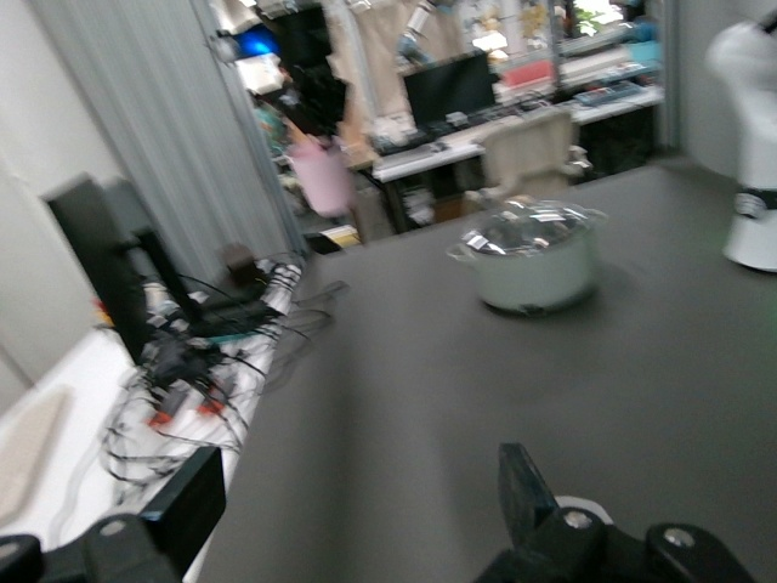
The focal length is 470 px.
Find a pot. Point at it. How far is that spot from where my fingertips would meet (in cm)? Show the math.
Where the fingertips would meet: pixel (362, 474), depth ≈ 16.4 cm
Pot: pixel (532, 252), depth ≈ 82.3 cm
Forward = object depth - fingertip depth = 82.3 - 16.4 = 65.9 cm
Right of the fingertips ≈ 25.5 cm
Down from the fingertips ≈ -14.0 cm
Distance = √(forward² + right² + down²) = √(65.9² + 25.5² + (-14.0)²) = 72.0 cm
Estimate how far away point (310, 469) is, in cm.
70.0
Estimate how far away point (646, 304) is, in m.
0.820
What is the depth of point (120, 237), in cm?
106.3
